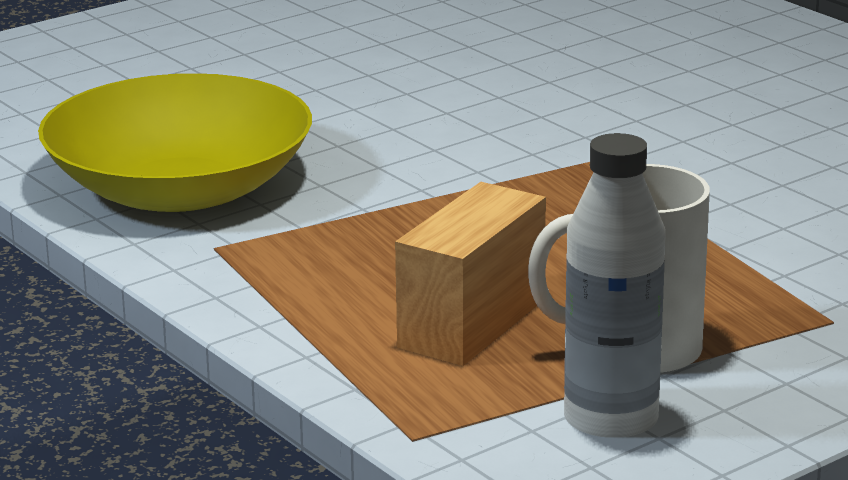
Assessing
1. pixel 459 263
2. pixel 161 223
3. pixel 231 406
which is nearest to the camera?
pixel 459 263

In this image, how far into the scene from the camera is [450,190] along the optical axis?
5.020 feet

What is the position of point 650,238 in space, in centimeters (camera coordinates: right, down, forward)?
(12.0, -0.1, 118.6)

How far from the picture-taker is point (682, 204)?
4.289ft

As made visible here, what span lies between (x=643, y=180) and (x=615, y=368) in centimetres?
10.4

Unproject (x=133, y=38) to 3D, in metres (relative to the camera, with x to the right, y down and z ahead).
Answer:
(-0.234, -0.162, 1.806)

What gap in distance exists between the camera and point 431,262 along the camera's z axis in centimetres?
128.5

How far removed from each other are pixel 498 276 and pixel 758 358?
0.522 ft

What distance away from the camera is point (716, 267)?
1415 millimetres

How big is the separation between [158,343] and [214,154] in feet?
0.76

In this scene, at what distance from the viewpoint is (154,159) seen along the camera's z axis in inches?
61.94

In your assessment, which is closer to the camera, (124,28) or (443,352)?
(443,352)

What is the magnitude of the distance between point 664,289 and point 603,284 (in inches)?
3.50

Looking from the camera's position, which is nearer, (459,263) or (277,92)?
(459,263)

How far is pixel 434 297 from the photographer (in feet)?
4.25

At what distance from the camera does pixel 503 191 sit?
1.35 metres

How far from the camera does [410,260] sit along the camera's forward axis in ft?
4.24
